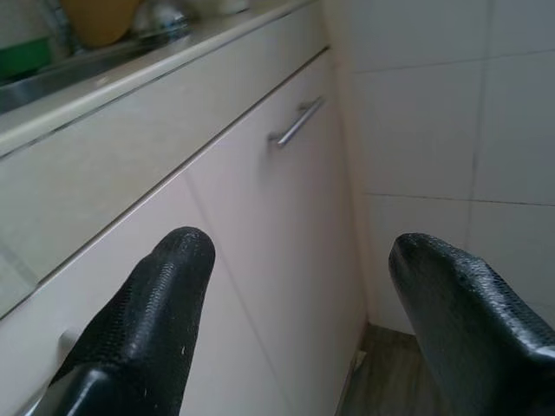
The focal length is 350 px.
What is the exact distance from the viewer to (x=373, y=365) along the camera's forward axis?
888 mm

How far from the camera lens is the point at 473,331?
0.211 ft

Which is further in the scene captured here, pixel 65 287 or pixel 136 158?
pixel 136 158

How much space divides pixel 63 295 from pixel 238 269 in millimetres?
200

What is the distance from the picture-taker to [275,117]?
437 mm

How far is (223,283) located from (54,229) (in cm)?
19.5

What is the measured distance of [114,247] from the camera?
0.847ft

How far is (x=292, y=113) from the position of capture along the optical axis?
0.474 meters

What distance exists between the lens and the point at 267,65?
1.351 feet

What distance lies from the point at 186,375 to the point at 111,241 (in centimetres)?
20.8

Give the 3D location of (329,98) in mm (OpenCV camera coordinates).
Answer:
(80, -176, 571)

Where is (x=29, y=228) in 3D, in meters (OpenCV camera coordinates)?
(-0.147, 0.012, 0.205)

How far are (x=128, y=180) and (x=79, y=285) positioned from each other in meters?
0.080

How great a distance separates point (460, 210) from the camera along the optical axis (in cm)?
67.8

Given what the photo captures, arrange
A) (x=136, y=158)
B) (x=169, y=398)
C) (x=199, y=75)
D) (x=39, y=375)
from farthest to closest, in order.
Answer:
1. (x=199, y=75)
2. (x=136, y=158)
3. (x=39, y=375)
4. (x=169, y=398)

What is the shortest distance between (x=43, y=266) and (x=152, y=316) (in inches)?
7.76

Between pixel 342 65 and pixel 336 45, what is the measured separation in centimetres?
3.5

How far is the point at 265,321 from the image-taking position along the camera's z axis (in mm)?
470

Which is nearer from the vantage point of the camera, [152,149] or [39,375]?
[39,375]

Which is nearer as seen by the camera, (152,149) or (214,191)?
(152,149)

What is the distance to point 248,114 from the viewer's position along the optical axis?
0.390 m

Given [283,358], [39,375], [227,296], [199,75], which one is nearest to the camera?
[39,375]

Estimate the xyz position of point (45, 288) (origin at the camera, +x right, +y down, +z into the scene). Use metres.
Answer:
(-0.145, 0.050, 0.217)
